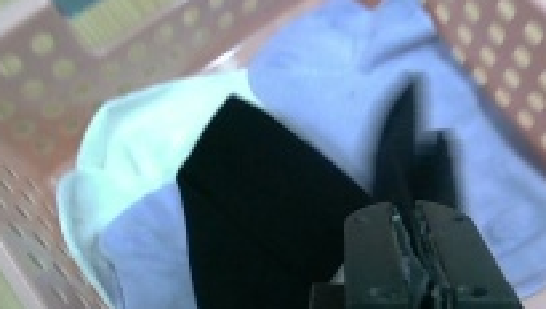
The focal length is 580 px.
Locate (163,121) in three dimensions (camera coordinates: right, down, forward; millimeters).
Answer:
(-53, -16, 301)

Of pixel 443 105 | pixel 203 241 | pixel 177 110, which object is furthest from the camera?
pixel 177 110

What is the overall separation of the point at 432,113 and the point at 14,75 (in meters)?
0.181

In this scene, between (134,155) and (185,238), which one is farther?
(134,155)

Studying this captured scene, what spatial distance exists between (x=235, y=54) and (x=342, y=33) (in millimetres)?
57

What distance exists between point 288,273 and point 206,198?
0.158ft

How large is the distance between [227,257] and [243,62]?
113mm

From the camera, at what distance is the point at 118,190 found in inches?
11.08

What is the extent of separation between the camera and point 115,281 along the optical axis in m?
0.243

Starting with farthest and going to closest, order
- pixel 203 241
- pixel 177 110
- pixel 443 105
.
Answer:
pixel 177 110, pixel 443 105, pixel 203 241

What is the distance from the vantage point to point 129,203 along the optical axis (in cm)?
27.8

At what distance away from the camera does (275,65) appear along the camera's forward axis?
0.305 m

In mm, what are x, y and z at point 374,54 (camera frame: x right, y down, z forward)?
(50, -49, 287)

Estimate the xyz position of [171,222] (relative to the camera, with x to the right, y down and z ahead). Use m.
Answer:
(-0.045, 0.031, 0.269)

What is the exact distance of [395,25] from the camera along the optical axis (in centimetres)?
28.0

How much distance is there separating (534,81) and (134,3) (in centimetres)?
22.0

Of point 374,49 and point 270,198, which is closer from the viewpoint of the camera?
point 270,198

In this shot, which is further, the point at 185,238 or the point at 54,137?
the point at 54,137

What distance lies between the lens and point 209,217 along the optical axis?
253 millimetres

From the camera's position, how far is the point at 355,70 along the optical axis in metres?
0.292

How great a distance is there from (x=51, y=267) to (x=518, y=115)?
0.205 m

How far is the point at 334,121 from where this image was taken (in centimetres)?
28.5

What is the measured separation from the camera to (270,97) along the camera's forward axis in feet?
0.979
